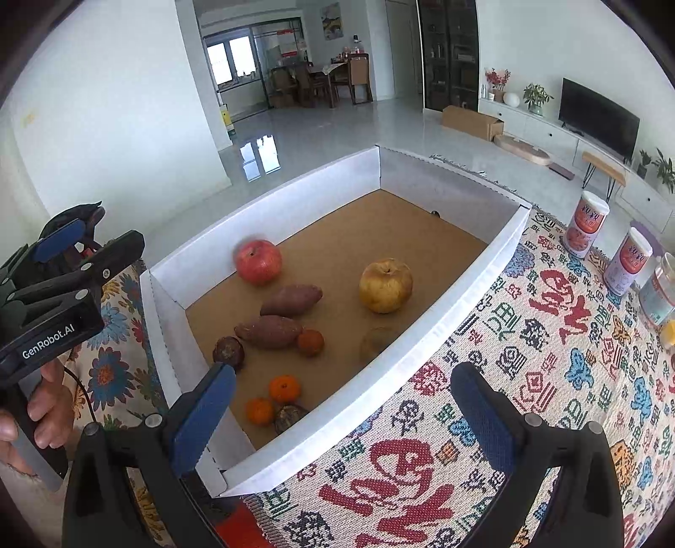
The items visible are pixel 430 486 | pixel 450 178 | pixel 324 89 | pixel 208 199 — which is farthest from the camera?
pixel 324 89

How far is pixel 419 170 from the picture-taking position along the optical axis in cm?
40.0

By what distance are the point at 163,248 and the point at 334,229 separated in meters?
1.573

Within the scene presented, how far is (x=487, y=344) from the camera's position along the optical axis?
277 mm

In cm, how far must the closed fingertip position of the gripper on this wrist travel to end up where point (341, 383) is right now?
15.4

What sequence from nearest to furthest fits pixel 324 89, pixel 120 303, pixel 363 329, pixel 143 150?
pixel 363 329
pixel 120 303
pixel 143 150
pixel 324 89

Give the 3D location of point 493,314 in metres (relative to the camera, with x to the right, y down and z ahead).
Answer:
(0.201, 0.032, 0.301)

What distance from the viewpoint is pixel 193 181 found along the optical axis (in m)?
1.580

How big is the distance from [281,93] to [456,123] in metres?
3.456

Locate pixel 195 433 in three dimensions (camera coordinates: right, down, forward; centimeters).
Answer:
(-5.1, 5.0, 7.0)

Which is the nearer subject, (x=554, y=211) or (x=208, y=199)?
(x=554, y=211)

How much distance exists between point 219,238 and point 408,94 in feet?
15.545

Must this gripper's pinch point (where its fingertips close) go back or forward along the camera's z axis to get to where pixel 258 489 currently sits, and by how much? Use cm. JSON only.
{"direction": "forward", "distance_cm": 4.1}

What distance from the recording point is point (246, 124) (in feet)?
11.083

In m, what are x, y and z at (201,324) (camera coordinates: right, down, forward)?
(-0.207, 0.050, 0.343)

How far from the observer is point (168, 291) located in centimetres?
32.5

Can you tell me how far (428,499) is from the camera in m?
0.181

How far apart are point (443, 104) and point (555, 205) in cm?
200.3

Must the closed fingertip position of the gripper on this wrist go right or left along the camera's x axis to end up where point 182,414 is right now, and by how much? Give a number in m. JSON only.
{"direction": "left", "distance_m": 0.055}

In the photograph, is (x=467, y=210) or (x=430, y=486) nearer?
(x=430, y=486)

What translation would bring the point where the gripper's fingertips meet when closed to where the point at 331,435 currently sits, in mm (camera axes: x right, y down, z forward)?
(-9, 84, 63)

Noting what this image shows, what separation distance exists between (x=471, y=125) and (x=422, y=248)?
256.8cm

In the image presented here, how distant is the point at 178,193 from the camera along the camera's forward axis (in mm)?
1556

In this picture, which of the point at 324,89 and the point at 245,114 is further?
the point at 245,114

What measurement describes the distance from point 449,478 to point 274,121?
4125 mm

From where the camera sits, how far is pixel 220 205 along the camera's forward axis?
5.403 feet

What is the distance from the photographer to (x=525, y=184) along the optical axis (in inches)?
57.45
